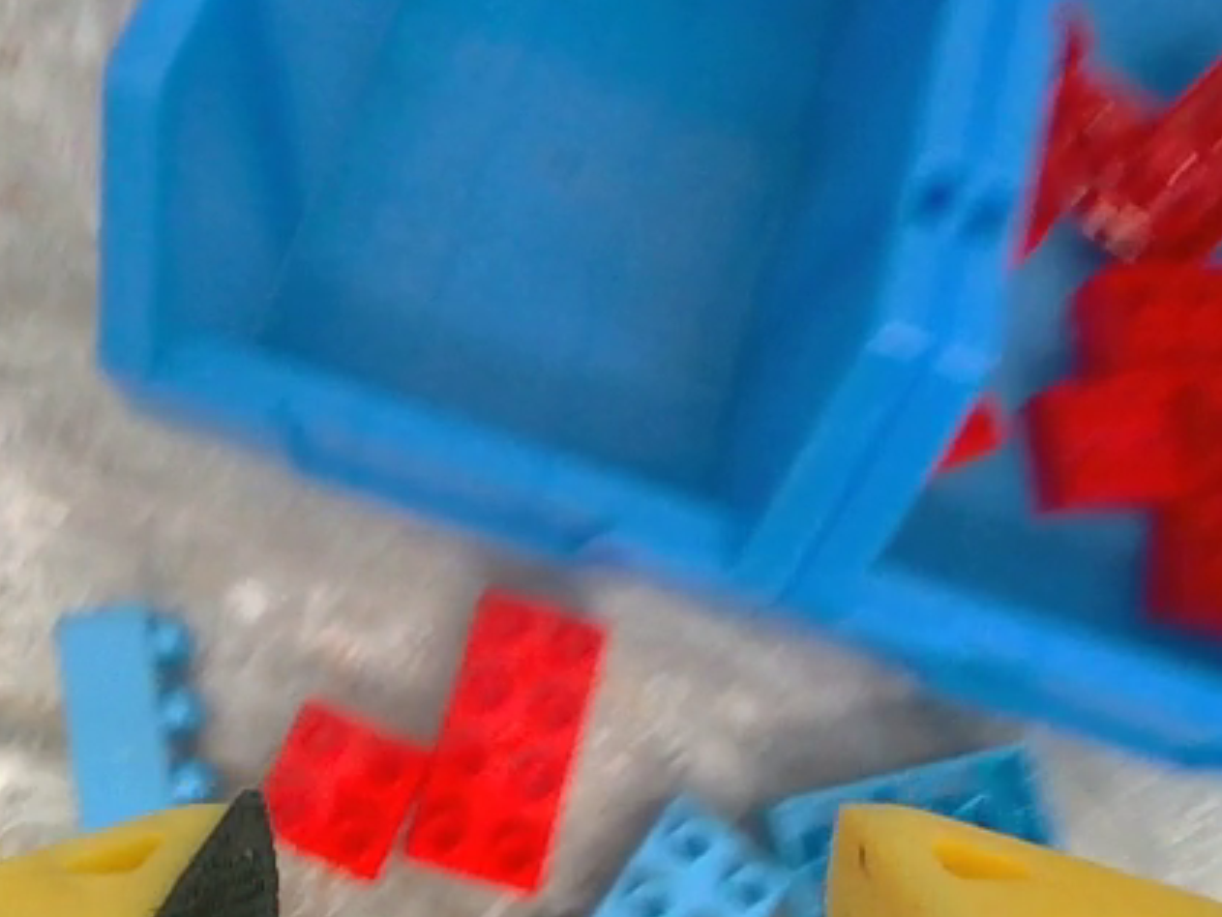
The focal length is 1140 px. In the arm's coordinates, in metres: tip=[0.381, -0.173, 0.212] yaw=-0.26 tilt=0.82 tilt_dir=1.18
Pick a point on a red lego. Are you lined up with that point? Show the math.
Red lego: at (503, 755)
Spot straight below the gripper: (437, 875)
Gap right in the image ≈ 0.014 m
Gap up in the image ≈ 0.025 m
Image right, in the arm's axes = (cos(yaw), sin(yaw)) = (cos(-0.26), sin(-0.26)) = (0.966, -0.257)
Image up, in the arm's axes = (-sin(yaw), cos(yaw)) = (0.257, 0.966)
Move = gap right · image right + gap up · image up = 0.014 · (0.966, -0.257) + 0.025 · (0.257, 0.966) = (0.020, 0.021) m
Target = tip + move = (0.381, -0.173) + (0.020, 0.021) = (0.401, -0.152) m
Length of the move = √(0.020² + 0.021²) = 0.029 m
Lined up (within 0.02 m)? 0.029 ≥ 0.02, so no
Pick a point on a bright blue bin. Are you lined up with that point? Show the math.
Bright blue bin: at (576, 91)
Spot straight below the gripper: (437, 875)
Gap right in the image ≈ 0.034 m
Gap up in the image ≈ 0.215 m
Image right, in the arm's axes = (cos(yaw), sin(yaw)) = (cos(-0.26), sin(-0.26)) = (0.966, -0.257)
Image up, in the arm's axes = (-sin(yaw), cos(yaw)) = (0.257, 0.966)
Move = gap right · image right + gap up · image up = 0.034 · (0.966, -0.257) + 0.215 · (0.257, 0.966) = (0.088, 0.199) m
Target = tip + move = (0.381, -0.173) + (0.088, 0.199) = (0.469, 0.026) m
Length of the move = √(0.088² + 0.199²) = 0.218 m
Lined up (within 0.02 m)? 0.218 ≥ 0.02, so no
